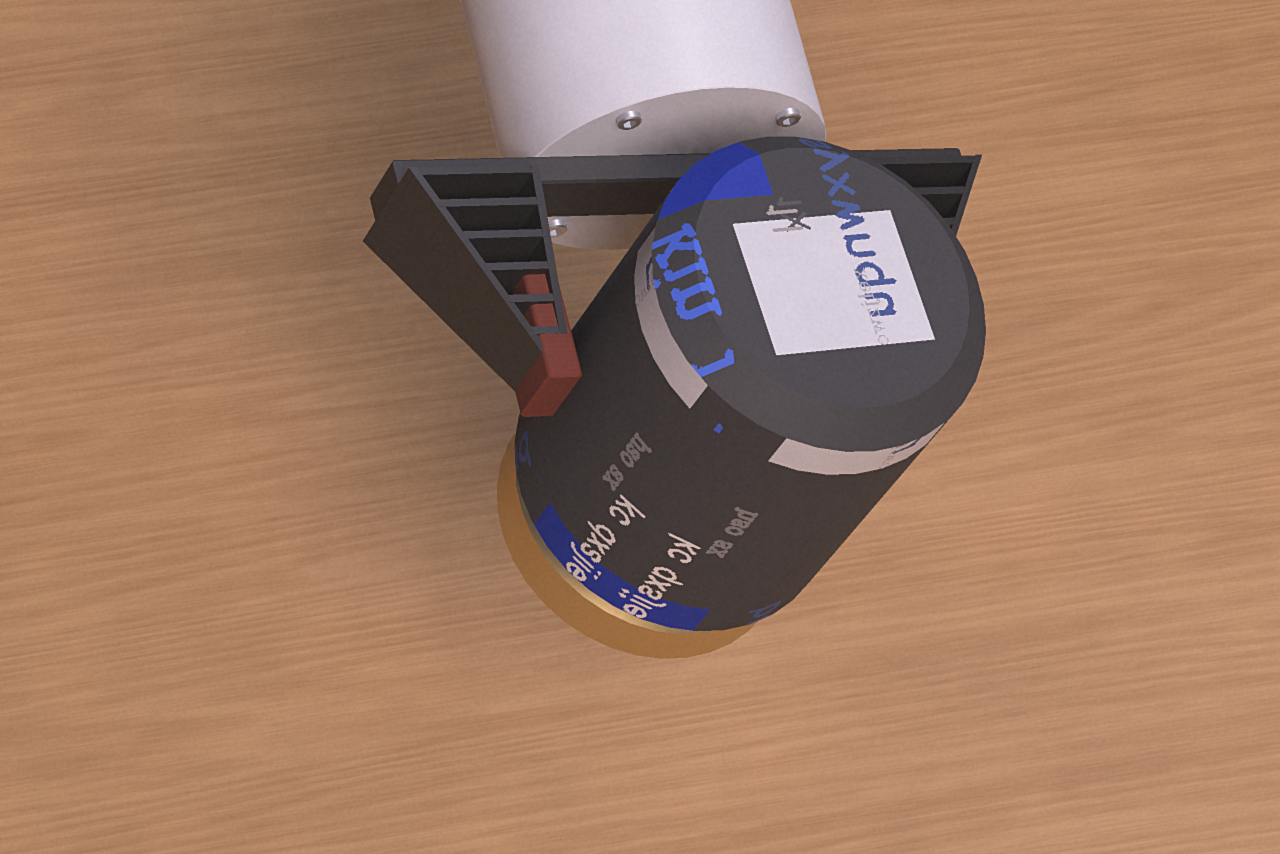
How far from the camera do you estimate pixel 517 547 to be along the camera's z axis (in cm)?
104.3

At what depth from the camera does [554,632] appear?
3.956 ft

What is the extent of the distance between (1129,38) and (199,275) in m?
0.23

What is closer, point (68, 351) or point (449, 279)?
point (449, 279)

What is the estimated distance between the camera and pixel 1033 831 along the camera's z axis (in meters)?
1.18

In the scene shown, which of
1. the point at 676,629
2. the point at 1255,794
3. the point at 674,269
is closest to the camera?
the point at 674,269

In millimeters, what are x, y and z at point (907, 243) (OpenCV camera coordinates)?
(50, -34, 990)

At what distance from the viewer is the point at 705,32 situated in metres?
1.02

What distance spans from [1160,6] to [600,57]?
0.31 m

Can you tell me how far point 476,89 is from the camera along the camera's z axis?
50.75 inches

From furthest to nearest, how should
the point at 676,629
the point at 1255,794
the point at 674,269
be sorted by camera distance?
the point at 1255,794 > the point at 676,629 > the point at 674,269

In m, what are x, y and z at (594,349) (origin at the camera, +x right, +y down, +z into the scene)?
(-0.009, -0.015, 0.999)

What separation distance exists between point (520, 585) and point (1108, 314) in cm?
15.5

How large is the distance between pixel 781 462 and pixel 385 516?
0.865 ft

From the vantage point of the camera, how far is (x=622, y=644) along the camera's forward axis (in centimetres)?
104.2

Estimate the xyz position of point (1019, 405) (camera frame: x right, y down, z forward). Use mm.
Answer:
(88, -5, 1237)

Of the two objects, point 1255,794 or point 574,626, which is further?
point 1255,794

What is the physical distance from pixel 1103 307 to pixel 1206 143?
5.4cm

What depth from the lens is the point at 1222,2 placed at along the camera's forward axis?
51.17 inches

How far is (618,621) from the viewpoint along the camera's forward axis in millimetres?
1036

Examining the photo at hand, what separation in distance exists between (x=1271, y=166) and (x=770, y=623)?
0.574 ft

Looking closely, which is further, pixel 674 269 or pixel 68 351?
pixel 68 351

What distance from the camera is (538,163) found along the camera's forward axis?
40.29 inches
